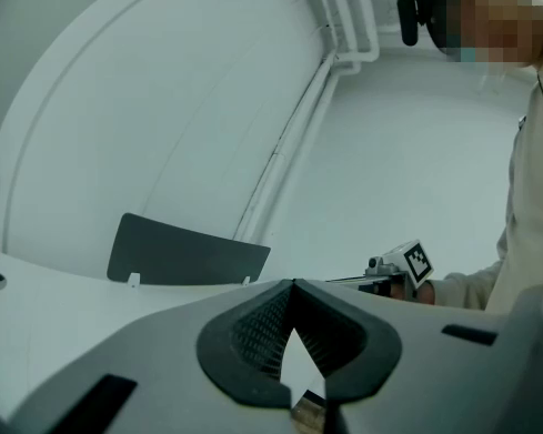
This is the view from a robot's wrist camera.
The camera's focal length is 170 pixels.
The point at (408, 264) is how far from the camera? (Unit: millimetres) About 211 millimetres from the camera.
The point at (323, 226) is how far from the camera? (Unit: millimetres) About 1067 millimetres from the camera.
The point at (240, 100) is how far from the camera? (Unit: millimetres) About 717 millimetres from the camera.
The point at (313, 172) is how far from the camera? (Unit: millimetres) About 1204 millimetres from the camera.
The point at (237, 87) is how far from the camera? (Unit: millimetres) About 672 millimetres from the camera.
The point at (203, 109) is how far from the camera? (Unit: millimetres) About 604 millimetres from the camera.
